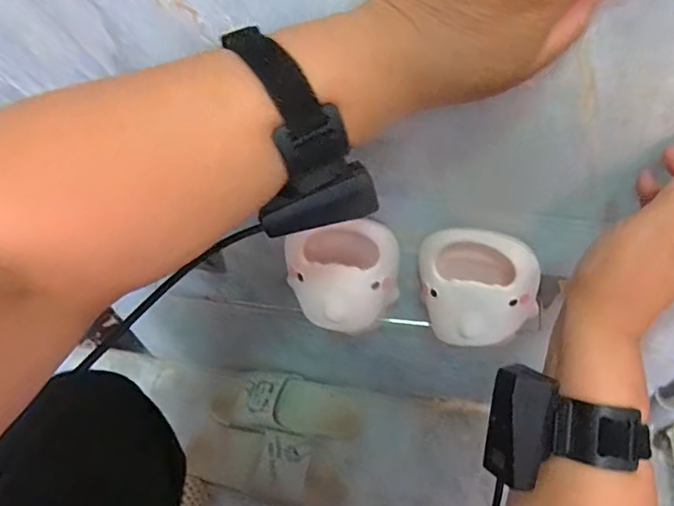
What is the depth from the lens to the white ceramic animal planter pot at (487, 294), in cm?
47.8
